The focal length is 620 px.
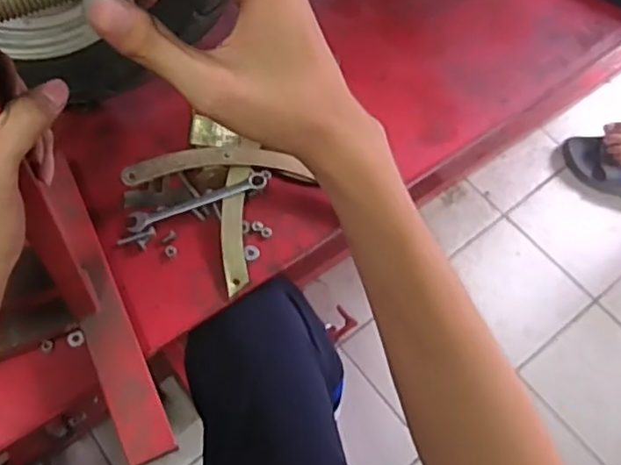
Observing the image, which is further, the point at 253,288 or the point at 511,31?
the point at 511,31

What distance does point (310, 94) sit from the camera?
25.9 cm

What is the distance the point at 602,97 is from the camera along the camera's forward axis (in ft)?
4.597

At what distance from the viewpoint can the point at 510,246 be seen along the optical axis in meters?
1.203

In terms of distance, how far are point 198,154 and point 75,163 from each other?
13.6 centimetres

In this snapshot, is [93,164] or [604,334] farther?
[604,334]

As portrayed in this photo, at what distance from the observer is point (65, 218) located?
536mm

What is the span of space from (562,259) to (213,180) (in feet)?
2.710

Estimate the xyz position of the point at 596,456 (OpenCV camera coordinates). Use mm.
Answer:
(428, 346, 1088)

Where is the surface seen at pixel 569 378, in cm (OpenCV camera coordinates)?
(40.4, 23.4, 112.2)

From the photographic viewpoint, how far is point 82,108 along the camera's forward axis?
2.032 ft

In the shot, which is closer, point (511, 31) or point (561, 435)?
point (511, 31)

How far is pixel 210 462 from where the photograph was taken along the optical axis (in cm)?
57.6

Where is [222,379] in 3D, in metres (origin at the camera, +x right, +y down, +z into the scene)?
(-0.082, 0.131, 0.558)

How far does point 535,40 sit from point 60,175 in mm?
552

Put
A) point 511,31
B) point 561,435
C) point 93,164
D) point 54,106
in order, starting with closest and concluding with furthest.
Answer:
point 54,106 < point 93,164 < point 511,31 < point 561,435

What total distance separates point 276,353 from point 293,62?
0.363 metres

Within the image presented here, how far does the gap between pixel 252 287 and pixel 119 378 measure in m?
0.146

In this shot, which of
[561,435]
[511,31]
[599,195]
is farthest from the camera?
[599,195]

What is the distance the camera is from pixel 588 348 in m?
1.146

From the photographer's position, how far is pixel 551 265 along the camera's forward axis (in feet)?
3.922

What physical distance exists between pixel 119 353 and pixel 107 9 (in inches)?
13.18

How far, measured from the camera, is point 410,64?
0.719 metres
